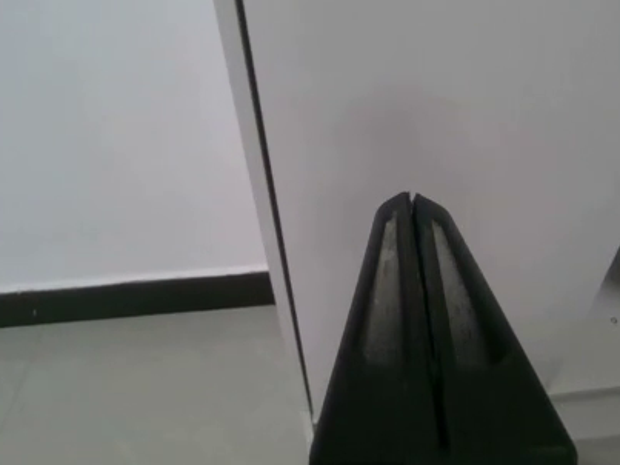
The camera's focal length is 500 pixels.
more remote of pixel 550,368 and pixel 199,53 = pixel 199,53
farther of pixel 3,256 and pixel 373,19 = pixel 3,256
depth order pixel 345,256 vs pixel 0,382 - farther = pixel 0,382
pixel 216,117 z distance from camera (cm) = 54.2
3D dist pixel 373,19 to pixel 345,256 (cm) = 13.8
pixel 199,53 distance from pixel 0,382 (cm) = 50.8
